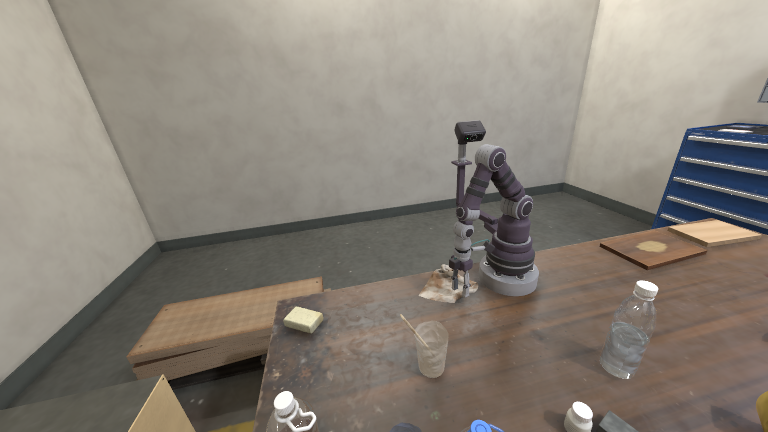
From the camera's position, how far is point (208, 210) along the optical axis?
2834 mm

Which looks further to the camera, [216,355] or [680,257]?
[216,355]

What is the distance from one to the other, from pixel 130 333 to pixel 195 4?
8.122ft

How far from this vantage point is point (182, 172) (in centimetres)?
265.2

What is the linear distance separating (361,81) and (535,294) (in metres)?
2.48

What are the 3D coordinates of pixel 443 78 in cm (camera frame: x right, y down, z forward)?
(59.8, -138.2, 283.2)

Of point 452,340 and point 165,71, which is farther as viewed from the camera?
point 165,71

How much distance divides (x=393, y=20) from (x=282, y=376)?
9.444ft

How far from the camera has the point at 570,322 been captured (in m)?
0.72

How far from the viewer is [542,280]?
2.879 ft

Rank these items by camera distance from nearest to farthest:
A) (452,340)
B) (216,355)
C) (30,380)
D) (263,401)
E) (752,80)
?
1. (263,401)
2. (452,340)
3. (216,355)
4. (30,380)
5. (752,80)

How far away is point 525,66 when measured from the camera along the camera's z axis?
116.65 inches

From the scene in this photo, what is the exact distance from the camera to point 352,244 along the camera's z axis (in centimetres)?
276.4

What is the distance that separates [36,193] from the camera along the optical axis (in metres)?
1.76

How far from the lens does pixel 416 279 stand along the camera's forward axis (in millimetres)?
925

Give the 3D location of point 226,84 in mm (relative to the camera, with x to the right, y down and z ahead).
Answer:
(-1376, -1149, 2462)

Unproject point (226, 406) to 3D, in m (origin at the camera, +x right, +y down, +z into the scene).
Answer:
(-0.768, 0.929, 1.374)

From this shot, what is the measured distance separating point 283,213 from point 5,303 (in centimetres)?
184.6

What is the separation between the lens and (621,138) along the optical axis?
2863 mm

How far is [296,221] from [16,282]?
1883 mm

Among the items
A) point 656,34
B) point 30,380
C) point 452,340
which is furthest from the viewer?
point 656,34

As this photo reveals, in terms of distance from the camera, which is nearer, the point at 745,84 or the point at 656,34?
the point at 745,84

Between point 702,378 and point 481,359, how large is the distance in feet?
1.40
